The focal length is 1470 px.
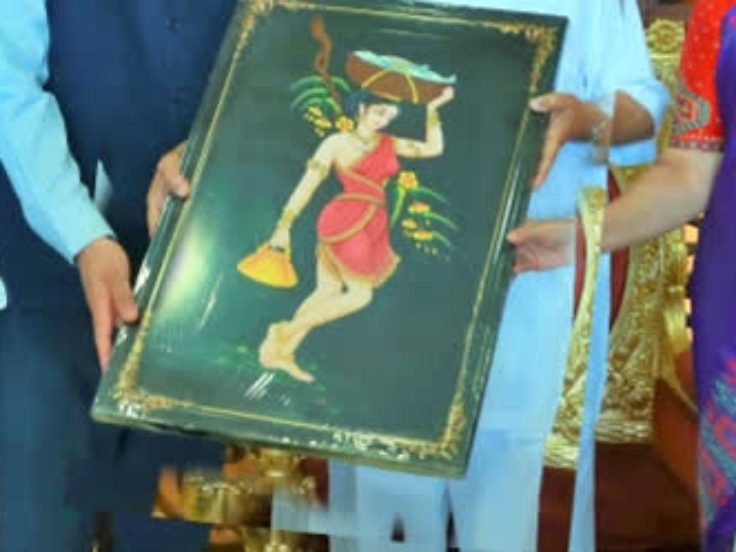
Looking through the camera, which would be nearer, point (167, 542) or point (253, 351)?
point (253, 351)

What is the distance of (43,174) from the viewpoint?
6.13 ft

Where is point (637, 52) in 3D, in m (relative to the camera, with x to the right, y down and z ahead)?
(0.37, -0.31, 1.98)

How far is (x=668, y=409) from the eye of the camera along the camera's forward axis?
2.78m

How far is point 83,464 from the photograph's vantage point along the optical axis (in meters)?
2.00

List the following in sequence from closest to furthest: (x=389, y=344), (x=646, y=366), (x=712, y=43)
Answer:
(x=389, y=344) < (x=712, y=43) < (x=646, y=366)

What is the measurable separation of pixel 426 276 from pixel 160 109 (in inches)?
19.9

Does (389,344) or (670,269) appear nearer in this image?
(389,344)

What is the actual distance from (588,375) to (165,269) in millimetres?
615

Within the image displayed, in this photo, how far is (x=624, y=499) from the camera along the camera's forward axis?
245 cm

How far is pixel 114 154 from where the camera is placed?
1934 millimetres

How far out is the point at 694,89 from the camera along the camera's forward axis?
194cm

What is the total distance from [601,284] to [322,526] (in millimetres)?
501

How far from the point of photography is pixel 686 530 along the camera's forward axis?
235 cm

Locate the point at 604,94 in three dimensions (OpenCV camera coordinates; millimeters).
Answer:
(319, -245, 1961)

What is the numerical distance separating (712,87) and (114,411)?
89cm

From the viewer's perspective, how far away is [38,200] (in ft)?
6.16

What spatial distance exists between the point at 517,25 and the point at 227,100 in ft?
1.13

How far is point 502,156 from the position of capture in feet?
5.41

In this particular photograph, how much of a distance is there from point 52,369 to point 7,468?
140 millimetres

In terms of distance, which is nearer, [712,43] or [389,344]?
[389,344]

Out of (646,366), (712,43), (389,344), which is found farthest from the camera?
(646,366)

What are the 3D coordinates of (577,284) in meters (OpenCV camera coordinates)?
(0.28, 0.01, 1.93)
